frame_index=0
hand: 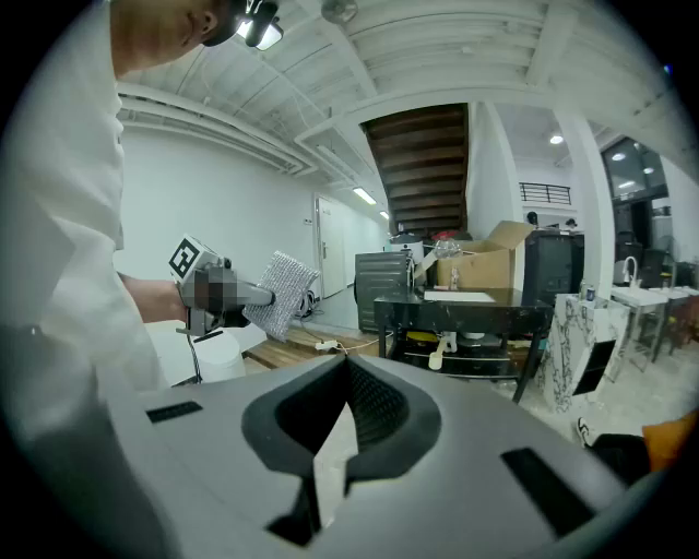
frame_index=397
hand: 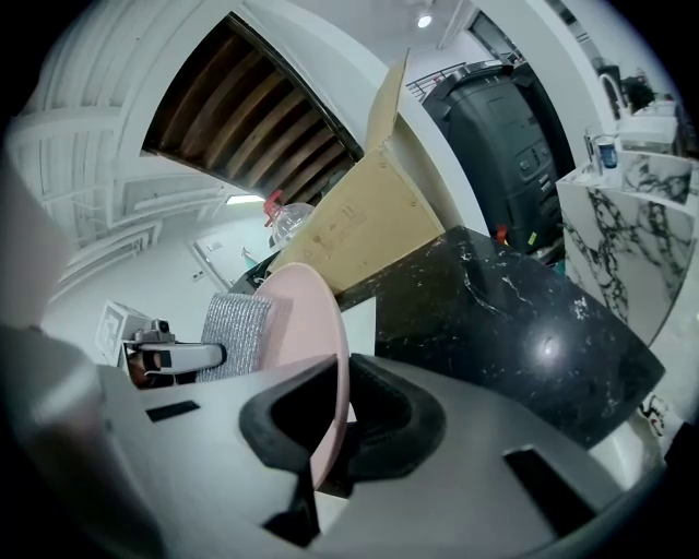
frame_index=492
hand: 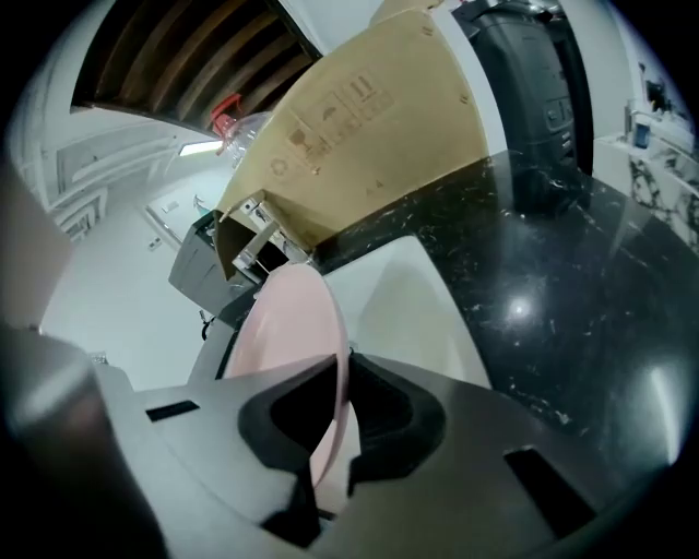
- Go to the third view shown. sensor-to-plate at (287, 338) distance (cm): 17
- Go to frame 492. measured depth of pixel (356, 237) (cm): 30
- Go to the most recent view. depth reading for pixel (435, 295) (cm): 14
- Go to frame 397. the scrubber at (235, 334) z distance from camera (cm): 16
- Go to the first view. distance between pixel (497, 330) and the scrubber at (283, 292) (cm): 101
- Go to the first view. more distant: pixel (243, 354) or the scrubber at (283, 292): pixel (243, 354)
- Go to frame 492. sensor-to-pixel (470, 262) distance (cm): 14
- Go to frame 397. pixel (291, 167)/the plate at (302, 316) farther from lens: pixel (291, 167)
